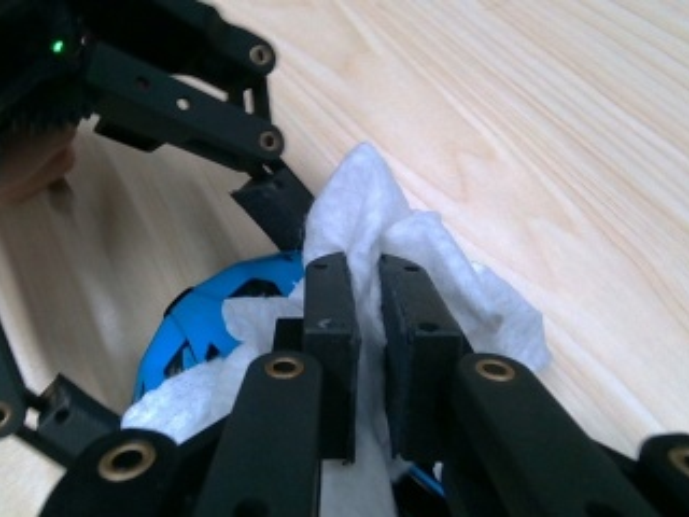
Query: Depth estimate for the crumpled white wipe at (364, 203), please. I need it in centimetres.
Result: approximately 9.4 cm
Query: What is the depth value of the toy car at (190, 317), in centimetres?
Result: approximately 12.6 cm
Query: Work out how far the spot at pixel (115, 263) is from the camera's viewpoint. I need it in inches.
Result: approximately 6.2 in
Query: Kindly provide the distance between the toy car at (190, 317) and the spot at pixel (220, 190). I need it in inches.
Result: approximately 2.5 in
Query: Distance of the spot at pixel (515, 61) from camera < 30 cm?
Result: yes
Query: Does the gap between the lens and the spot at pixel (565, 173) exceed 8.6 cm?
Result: yes
